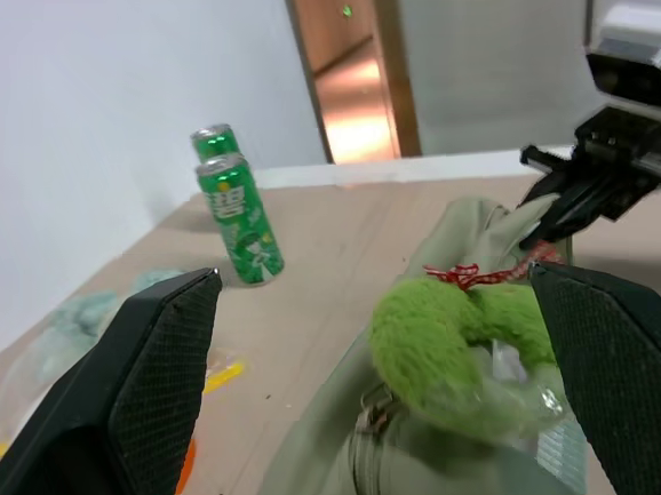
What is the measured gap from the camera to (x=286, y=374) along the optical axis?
39.9 centimetres

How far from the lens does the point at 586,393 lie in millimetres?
80

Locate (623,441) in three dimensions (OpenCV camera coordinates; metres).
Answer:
(0.046, 0.031, 0.069)

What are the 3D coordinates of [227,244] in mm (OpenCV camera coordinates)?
(-114, -4, 502)

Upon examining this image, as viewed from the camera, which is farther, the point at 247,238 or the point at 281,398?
the point at 247,238

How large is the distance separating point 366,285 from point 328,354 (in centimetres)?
10.4

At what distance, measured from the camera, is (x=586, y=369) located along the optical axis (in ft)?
0.263

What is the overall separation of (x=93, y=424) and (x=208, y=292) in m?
0.043

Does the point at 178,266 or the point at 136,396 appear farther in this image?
the point at 178,266

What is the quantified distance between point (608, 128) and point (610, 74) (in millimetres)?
33

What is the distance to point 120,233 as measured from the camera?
0.702 metres

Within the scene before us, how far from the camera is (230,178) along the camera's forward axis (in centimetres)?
46.9

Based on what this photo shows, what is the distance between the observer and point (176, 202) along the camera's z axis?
803mm

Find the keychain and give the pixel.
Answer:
(463, 337)

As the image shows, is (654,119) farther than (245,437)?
No

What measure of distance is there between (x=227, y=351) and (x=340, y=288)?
13.4cm

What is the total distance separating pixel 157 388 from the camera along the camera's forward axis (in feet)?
0.228

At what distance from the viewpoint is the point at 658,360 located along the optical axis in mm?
62
